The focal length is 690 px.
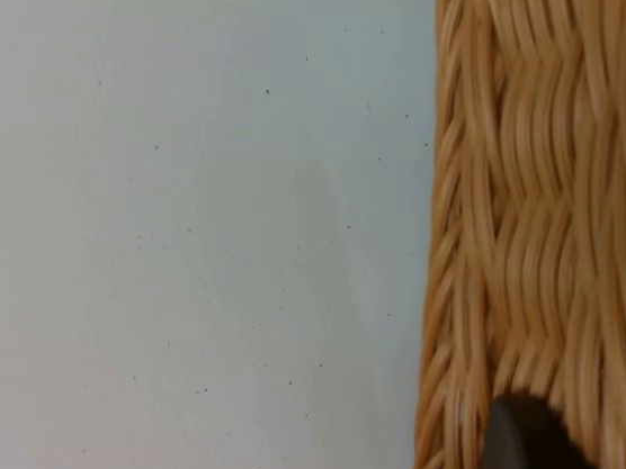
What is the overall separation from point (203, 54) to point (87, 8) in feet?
0.132

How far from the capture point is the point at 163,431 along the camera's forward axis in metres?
0.224

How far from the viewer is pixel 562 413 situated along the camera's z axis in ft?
0.355

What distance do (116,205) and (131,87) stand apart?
0.135 ft

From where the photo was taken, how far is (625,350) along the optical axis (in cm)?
9.5

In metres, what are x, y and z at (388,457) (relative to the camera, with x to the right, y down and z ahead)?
(0.028, 0.083, 0.257)

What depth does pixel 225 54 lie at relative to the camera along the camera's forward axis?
0.248 metres

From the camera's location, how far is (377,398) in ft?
0.844

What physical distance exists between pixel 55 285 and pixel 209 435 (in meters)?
0.071

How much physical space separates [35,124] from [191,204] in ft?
0.179

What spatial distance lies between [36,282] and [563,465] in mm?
168

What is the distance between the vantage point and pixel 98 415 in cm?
21.4

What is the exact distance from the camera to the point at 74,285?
0.709 ft

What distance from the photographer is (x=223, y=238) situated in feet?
0.785

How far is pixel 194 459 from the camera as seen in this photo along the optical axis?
0.746ft

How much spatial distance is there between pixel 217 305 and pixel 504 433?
0.143 metres

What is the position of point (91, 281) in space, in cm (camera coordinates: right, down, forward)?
(-7.0, 1.5, 21.9)

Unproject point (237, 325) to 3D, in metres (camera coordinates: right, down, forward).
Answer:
(-0.026, 0.032, 0.238)
